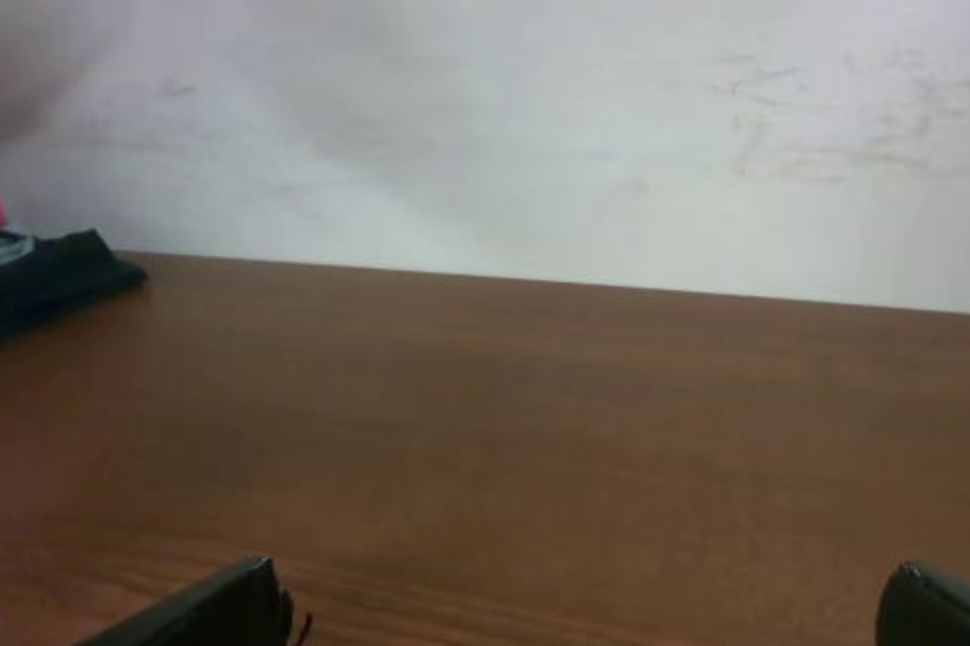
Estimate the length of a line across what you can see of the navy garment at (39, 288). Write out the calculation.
Real size ≈ 6.2 cm
Edges: (27, 255), (51, 318)
Apparent size = √((51 − 27)² + (318 − 255)²) = 67 px
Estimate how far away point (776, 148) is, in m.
0.543
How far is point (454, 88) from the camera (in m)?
0.571
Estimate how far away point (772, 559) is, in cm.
32.5
